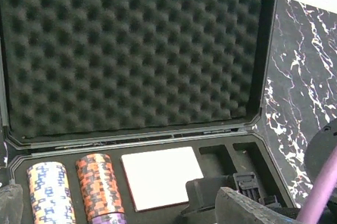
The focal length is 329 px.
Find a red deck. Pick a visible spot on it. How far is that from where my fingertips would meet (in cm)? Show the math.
Where the fingertips would meet: at (117, 194), depth ≈ 14.9 cm
Red deck: at (159, 178), depth ≈ 36.3 cm
Forward = object depth − fingertip depth = 36.3 − 14.9 = 21.4 cm
Right of the fingertips ≈ 4.3 cm
Down from the fingertips ≈ 0.9 cm
Distance = √(forward² + right² + down²) = √(21.4² + 4.3² + 0.9²) = 21.8 cm
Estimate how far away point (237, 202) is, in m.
0.124
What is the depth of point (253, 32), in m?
0.422
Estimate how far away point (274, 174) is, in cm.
41.8
